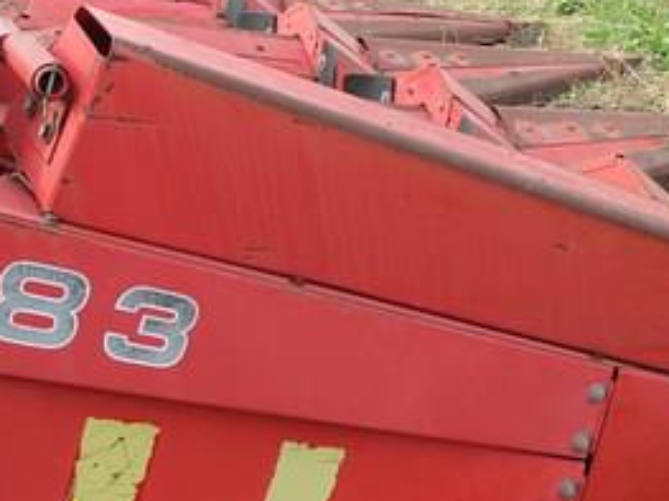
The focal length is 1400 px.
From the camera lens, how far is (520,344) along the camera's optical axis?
5.80 ft

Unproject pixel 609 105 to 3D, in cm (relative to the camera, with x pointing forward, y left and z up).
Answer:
(410, -81, 43)

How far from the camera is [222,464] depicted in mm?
1695

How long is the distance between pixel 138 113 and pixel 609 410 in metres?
0.75

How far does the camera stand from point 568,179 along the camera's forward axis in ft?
6.04

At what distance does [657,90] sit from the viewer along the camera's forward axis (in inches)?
169

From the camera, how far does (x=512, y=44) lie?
4.86m

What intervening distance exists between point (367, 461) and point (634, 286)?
417 millimetres

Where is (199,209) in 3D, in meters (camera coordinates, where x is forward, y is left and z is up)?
(1.58, 0.15, 0.05)

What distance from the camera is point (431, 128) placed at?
1.78 m

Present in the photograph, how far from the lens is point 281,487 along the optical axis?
1.73 metres

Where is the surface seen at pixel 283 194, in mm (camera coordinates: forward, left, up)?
(1613, 57, 64)

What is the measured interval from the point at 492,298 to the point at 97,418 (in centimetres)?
50

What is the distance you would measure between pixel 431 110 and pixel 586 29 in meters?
2.43

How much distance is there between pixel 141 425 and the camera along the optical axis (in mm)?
1641

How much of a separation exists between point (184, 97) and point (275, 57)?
5.02 ft

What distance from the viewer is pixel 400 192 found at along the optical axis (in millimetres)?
1661

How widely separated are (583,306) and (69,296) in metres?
0.65
